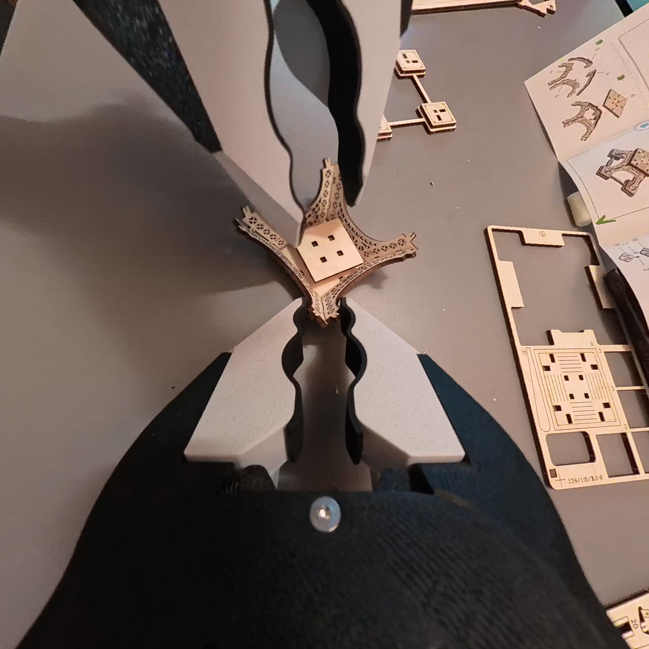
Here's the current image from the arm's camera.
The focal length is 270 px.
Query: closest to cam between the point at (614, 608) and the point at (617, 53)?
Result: the point at (614, 608)
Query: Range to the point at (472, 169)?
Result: approximately 21.0 cm
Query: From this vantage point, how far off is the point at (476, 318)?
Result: approximately 17.3 cm
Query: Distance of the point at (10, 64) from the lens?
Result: approximately 16.8 cm
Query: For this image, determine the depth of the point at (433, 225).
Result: approximately 18.9 cm
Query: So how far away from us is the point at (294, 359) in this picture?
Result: approximately 10.3 cm
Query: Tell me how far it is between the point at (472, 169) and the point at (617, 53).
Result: approximately 15.0 cm
